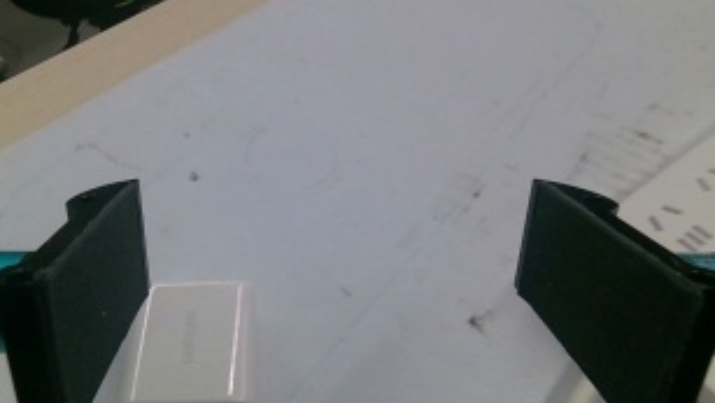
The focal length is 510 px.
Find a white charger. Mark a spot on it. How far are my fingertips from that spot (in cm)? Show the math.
Where the fingertips would meet: at (332, 238), depth ≈ 11.4 cm
White charger: at (187, 390), depth ≈ 17.3 cm
Ahead = object depth - fingertip depth = 17.3 - 11.4 = 5.9 cm
Right of the fingertips ≈ -4.4 cm
Down from the fingertips ≈ 5.6 cm
Straight-line distance = sqrt(ahead^2 + right^2 + down^2) = sqrt(5.9^2 + (-4.4)^2 + 5.6^2) = 9.2 cm
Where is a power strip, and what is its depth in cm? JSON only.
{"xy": [704, 208], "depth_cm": 23.0}
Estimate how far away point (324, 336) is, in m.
0.216
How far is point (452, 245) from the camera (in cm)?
24.8
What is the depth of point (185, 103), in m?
0.307
